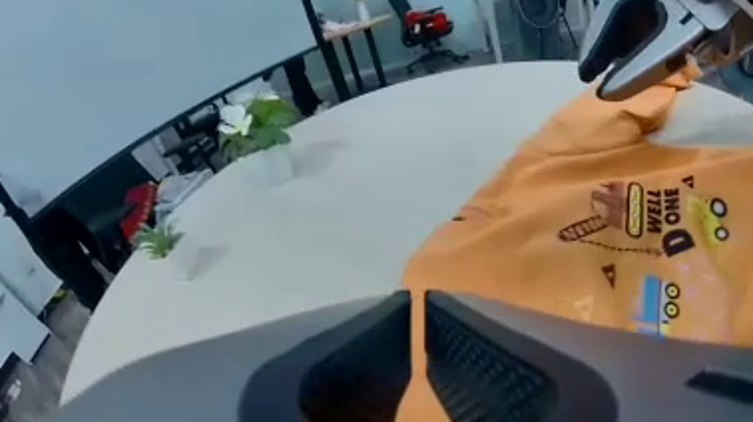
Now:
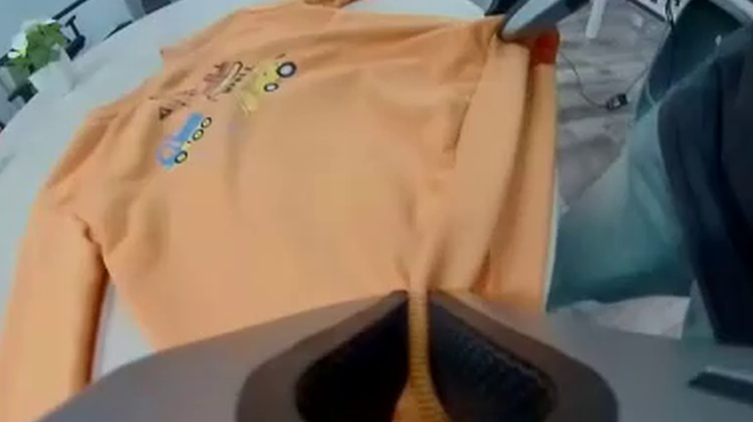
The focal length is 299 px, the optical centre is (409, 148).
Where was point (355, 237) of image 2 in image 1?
out of view
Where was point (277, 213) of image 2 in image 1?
out of view
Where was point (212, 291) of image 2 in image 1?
out of view
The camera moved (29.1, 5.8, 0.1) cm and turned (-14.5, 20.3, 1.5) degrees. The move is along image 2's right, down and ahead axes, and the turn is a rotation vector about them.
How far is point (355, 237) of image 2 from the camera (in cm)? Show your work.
In image 1: out of view, so can't triangulate
Depth by eye ≈ 15.0 cm
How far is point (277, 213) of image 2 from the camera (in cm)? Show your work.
In image 1: out of view, so can't triangulate
Depth by eye ≈ 15.9 cm
